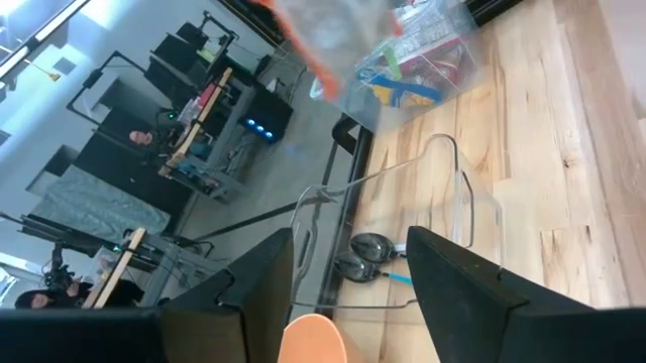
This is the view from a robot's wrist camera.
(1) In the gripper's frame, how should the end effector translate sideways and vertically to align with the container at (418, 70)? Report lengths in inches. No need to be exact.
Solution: right: 5 in and up: 2 in
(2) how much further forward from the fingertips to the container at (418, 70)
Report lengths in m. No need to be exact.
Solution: around 0.42 m
